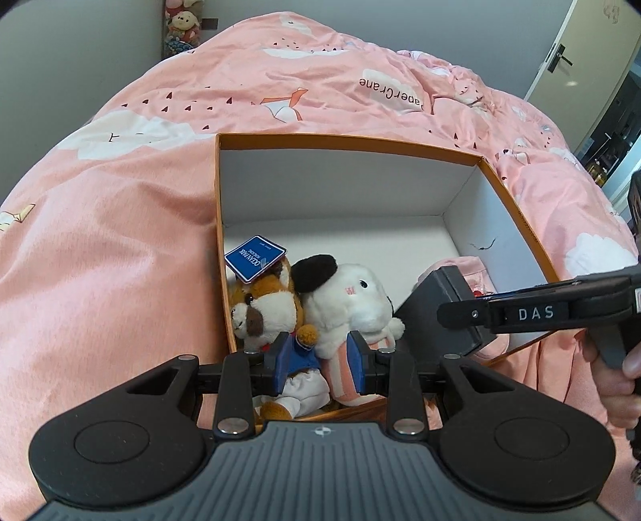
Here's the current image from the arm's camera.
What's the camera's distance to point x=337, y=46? Its depth is about 77.7 centimeters.
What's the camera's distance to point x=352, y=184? Its depth is about 29.7 centimeters.
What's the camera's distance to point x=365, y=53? Its depth is about 61.5 centimeters.
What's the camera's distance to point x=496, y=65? Its depth is about 145.2 centimeters.
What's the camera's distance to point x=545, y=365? Its depth is about 26.6 centimeters.
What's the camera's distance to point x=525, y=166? Its depth is about 47.8 centimeters.
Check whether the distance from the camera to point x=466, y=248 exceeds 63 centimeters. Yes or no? No
